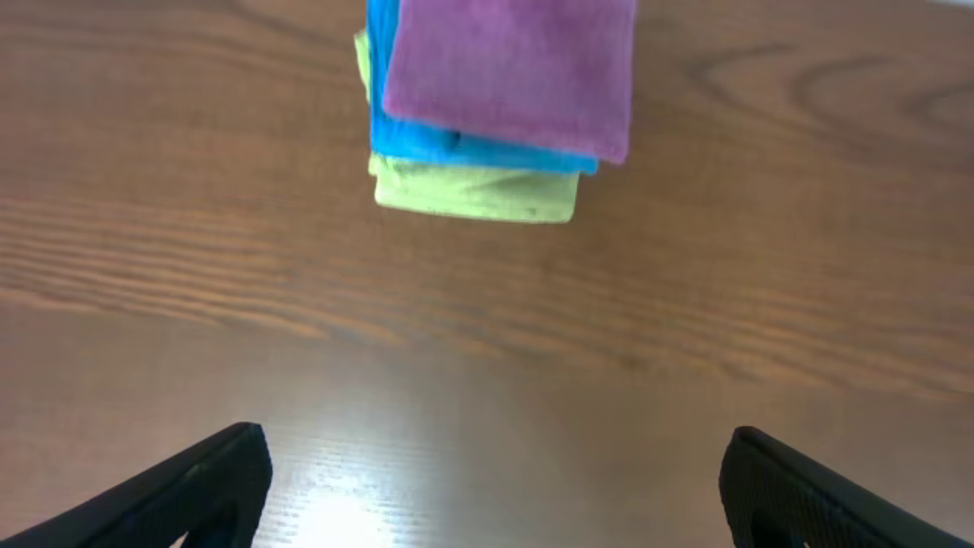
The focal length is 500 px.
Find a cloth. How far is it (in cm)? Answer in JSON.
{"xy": [512, 67], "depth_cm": 29.3}
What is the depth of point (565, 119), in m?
0.294
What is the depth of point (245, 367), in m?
0.357
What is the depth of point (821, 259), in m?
0.403
